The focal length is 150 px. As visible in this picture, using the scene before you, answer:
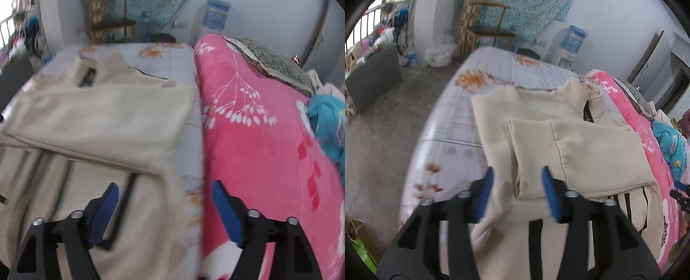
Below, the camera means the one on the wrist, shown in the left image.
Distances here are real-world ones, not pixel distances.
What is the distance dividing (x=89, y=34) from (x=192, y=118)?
200.2 centimetres

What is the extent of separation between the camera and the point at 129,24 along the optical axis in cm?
99.3

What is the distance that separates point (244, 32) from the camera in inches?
51.24

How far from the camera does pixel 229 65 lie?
1.275 ft

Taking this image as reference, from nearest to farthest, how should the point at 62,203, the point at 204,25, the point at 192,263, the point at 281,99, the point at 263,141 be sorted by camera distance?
the point at 192,263
the point at 62,203
the point at 263,141
the point at 281,99
the point at 204,25

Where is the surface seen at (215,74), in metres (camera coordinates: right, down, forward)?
(0.118, -0.178, 0.372)

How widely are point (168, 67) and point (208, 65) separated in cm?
12.6

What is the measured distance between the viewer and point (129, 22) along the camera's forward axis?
0.981 m

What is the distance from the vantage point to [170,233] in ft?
0.485

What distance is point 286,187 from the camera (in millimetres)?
201

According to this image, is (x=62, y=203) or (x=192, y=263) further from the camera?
(x=62, y=203)

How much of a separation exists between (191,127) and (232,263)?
0.754 feet

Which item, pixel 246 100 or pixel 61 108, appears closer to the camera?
pixel 61 108

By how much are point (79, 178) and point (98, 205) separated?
15.9 centimetres

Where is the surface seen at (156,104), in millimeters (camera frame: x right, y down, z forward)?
(-31, -67, 279)

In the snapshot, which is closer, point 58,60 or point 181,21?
point 58,60

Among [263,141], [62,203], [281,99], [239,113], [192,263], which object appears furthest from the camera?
[281,99]

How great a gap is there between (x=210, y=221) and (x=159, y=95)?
0.248 metres

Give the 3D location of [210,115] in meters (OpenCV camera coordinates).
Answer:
(0.078, -0.050, 0.302)

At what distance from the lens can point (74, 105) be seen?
26.4 centimetres

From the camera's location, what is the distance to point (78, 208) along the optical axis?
0.167m

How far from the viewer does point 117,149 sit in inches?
8.06

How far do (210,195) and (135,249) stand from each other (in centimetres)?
13.3
